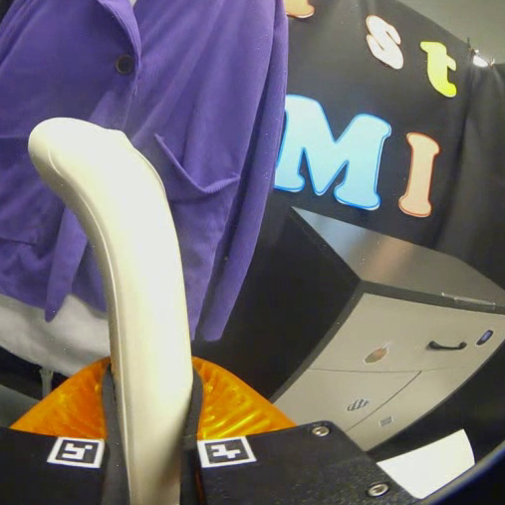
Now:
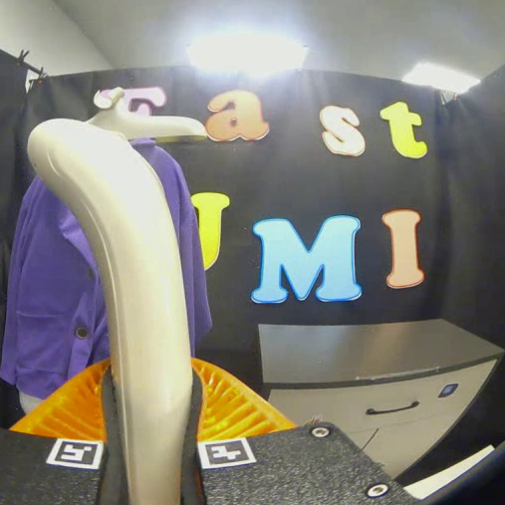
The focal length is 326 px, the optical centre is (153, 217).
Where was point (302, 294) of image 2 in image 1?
[320, 188]
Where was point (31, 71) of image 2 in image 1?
out of view
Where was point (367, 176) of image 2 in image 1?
[400, 92]
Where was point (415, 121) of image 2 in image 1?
[451, 64]
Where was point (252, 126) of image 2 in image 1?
[296, 4]
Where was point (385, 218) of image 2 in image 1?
[410, 138]
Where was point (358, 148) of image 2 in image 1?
[396, 63]
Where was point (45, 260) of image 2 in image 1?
[42, 56]
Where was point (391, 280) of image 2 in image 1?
[403, 203]
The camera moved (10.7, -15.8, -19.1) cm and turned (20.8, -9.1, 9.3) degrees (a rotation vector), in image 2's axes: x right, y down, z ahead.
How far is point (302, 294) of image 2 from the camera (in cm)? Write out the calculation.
Same point in image 1: (320, 188)
Lens distortion: too large to triangulate
Depth by eye ≈ 89.1 cm
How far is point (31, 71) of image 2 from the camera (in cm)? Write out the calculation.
Same point in image 1: out of view, so can't triangulate
Depth by eye ≈ 136.5 cm
